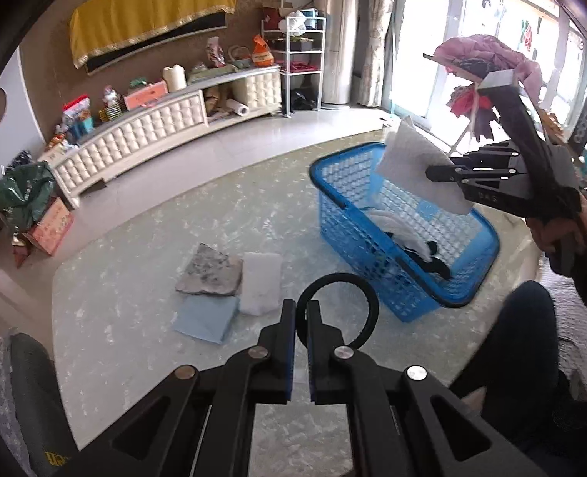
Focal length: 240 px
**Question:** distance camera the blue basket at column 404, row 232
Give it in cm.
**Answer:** 30.2cm

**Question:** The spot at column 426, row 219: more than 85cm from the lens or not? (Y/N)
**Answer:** N

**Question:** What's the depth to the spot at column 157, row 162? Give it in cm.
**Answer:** 127.6cm

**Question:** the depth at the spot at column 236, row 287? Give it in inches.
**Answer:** 12.9in

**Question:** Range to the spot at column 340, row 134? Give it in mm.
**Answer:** 1484mm

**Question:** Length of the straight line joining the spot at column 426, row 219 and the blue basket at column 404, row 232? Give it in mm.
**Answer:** 84mm

